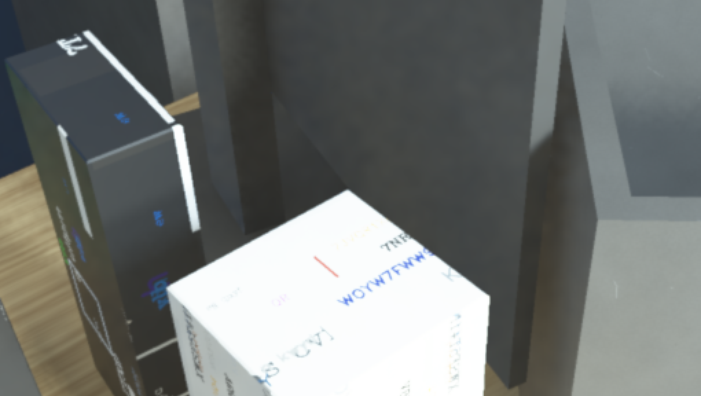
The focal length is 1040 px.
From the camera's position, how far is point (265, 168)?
22.58 inches

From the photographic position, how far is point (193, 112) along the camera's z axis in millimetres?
693

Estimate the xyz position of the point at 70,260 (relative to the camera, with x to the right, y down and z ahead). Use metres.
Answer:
(-0.127, 0.028, 0.470)

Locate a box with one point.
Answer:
(118,226)

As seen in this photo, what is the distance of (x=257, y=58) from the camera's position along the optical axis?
0.530 meters

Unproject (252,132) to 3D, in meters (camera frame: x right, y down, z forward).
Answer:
(-0.053, -0.035, 0.555)

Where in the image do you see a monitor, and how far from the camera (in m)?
[375,62], 0.408 m

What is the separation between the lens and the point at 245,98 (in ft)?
1.773

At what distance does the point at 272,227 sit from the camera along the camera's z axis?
59.9cm

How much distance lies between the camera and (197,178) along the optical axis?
2.093 feet

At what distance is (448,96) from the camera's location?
14.09 inches

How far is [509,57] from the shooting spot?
1.023 feet
